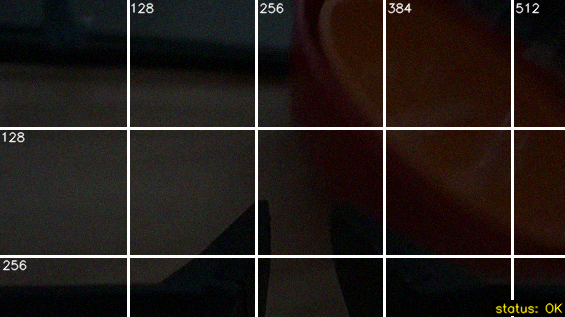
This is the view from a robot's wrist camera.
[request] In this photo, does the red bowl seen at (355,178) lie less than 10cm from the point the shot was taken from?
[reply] No
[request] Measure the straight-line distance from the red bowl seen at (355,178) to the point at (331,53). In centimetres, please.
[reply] That's roughly 7.6cm.
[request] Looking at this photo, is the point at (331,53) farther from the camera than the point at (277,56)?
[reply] No
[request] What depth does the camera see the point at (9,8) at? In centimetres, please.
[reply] That's 25.2cm.
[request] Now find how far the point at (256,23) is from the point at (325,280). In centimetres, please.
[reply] That's roughly 27.7cm.
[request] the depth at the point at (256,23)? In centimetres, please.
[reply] Roughly 36.7cm from the viewpoint.
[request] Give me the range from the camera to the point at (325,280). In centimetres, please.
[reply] That's 21.7cm.
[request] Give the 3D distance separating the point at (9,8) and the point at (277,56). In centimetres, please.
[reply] That's roughly 21.9cm.
